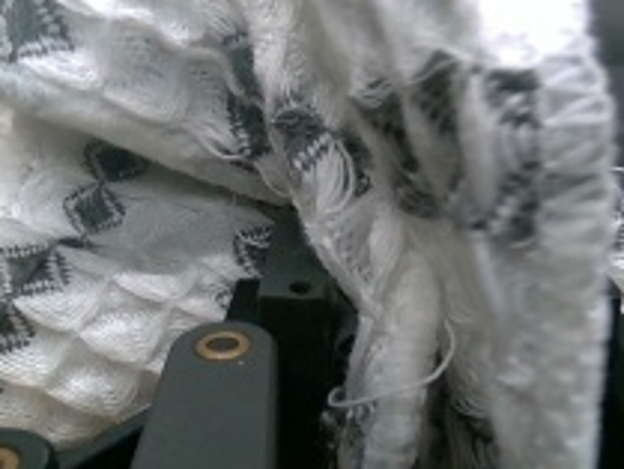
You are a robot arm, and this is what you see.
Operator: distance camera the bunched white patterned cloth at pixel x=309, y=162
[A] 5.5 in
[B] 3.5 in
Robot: B
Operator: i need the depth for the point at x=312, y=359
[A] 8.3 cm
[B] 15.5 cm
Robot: A
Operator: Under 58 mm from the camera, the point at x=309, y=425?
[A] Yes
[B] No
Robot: B
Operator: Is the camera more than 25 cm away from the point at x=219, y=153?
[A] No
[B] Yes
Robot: A
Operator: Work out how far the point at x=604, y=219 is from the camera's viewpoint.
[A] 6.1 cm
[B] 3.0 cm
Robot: A
